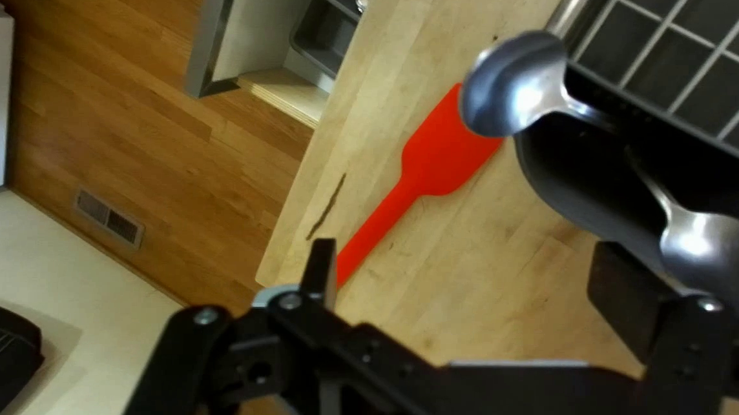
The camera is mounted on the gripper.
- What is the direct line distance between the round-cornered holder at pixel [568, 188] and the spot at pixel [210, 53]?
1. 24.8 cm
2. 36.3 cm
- 2
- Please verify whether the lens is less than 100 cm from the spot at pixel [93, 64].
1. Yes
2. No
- 2
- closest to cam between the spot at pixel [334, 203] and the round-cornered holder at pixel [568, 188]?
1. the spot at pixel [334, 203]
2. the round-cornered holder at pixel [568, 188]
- 2
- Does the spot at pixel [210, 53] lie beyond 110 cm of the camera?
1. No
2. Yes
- 1
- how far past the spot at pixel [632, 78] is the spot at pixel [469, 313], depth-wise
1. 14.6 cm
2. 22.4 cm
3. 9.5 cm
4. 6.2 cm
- 1
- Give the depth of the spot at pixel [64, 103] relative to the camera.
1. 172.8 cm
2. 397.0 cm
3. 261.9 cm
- 1
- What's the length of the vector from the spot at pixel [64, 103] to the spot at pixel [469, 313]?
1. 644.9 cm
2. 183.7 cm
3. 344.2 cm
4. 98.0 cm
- 2
